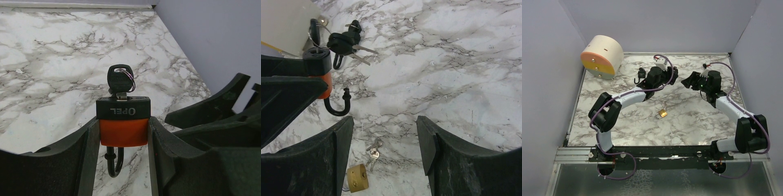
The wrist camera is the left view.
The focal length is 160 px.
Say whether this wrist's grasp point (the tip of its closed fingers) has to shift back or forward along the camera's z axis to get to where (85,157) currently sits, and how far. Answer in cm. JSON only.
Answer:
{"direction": "back", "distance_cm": 5.7}

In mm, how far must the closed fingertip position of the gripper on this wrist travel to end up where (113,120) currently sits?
19

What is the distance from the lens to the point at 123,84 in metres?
0.135

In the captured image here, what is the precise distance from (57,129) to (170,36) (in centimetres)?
50.8

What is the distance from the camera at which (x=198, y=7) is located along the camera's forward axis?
1.791 ft

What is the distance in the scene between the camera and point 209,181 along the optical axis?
0.129 ft

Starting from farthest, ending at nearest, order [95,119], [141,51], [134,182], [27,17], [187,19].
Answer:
1. [187,19]
2. [141,51]
3. [27,17]
4. [134,182]
5. [95,119]

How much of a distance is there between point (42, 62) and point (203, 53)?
0.520 metres

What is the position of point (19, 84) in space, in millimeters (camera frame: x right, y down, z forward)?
(-205, -29, 288)

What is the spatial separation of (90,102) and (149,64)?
0.226m

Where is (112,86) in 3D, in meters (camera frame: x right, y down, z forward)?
(-0.016, -0.012, 0.135)

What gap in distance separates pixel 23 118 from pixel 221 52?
0.585 m

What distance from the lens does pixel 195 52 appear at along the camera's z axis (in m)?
0.598

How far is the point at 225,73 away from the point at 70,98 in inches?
19.92

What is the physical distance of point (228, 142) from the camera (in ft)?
0.503

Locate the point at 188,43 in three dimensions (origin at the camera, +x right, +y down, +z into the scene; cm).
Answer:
(21.4, -21.7, 60.6)

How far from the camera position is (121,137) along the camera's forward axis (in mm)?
133

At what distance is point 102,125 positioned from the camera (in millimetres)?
134

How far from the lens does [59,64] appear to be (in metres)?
0.341

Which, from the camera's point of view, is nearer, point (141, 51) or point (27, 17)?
point (27, 17)

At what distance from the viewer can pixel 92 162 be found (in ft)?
0.362

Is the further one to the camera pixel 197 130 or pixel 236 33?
pixel 236 33

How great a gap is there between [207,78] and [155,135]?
563mm

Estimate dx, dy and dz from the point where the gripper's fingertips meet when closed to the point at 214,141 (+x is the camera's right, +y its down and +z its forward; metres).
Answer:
(0.088, 0.022, 0.007)

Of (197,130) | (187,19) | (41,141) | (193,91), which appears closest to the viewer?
(197,130)

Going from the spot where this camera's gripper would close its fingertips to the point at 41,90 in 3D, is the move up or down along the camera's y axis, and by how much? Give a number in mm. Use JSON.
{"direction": "up", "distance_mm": 37}
